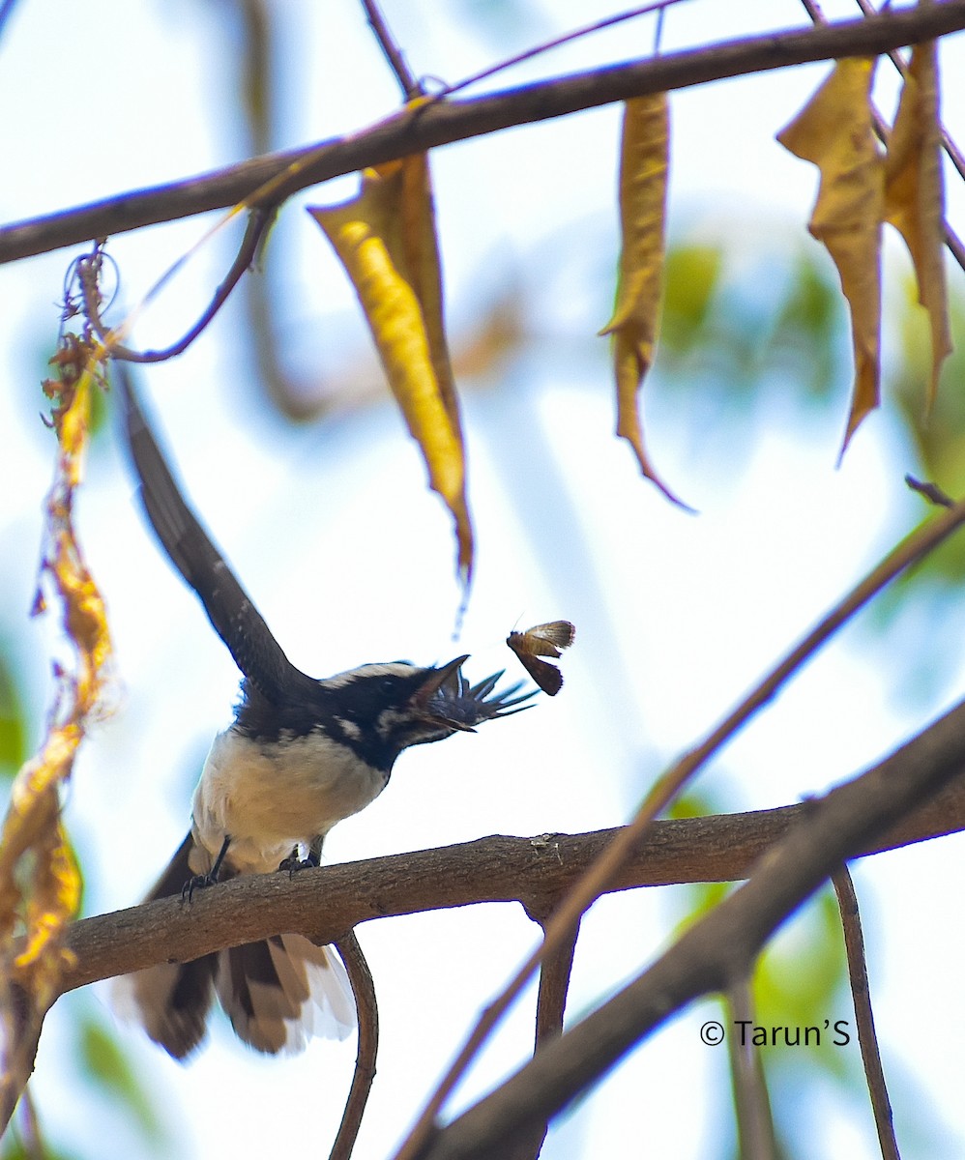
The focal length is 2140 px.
[INFO] physical length of the dried yellow leaf at (406, 314): 10.0 centimetres
